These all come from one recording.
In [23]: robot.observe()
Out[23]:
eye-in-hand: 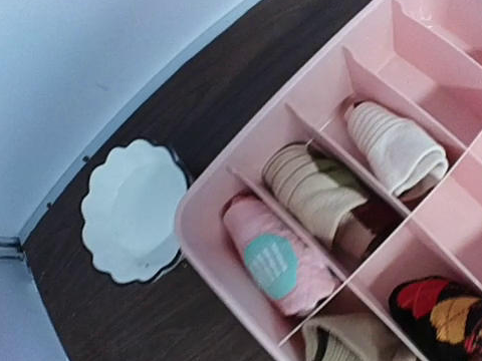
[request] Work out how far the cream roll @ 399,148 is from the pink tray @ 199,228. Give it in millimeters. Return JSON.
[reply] {"result_mm": 155}
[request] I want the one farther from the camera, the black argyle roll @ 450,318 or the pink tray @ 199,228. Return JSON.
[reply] {"result": "pink tray"}
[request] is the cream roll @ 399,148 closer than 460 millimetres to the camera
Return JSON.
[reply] {"result": true}
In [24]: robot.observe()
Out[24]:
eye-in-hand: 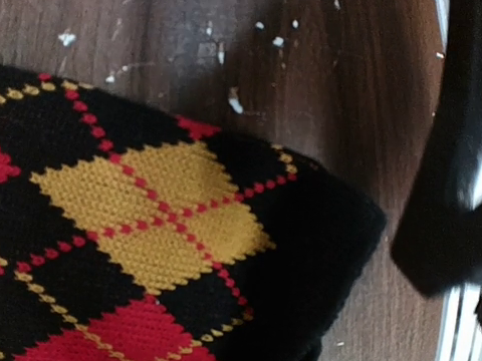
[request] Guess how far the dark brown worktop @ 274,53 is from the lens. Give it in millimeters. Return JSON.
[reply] {"result_mm": 94}
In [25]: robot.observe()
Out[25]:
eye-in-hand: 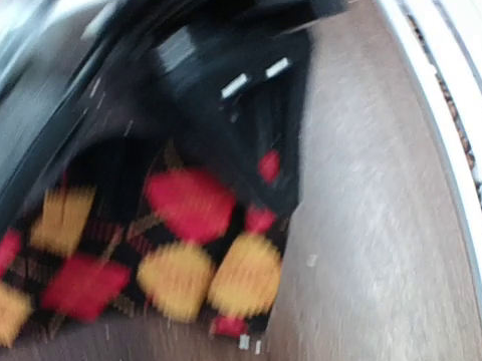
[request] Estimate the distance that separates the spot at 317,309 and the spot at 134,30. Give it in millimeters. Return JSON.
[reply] {"result_mm": 139}
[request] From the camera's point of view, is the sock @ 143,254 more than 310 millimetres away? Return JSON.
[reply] {"result": false}
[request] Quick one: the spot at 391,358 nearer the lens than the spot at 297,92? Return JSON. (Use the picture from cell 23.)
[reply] {"result": true}
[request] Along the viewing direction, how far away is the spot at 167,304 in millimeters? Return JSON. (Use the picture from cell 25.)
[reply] {"result_mm": 147}
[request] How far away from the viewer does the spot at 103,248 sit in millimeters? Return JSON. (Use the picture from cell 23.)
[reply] {"result_mm": 330}
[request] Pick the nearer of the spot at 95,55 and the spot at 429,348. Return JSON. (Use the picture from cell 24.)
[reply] {"result": "spot at 95,55"}
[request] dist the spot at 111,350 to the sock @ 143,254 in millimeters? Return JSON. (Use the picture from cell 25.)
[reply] {"result_mm": 58}
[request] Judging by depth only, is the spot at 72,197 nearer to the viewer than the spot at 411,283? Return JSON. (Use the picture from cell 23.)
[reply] {"result": false}
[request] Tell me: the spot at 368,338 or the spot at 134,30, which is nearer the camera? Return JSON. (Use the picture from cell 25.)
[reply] {"result": "spot at 134,30"}
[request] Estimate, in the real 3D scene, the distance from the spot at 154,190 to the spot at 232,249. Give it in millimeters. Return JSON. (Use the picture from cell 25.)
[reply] {"result_mm": 49}
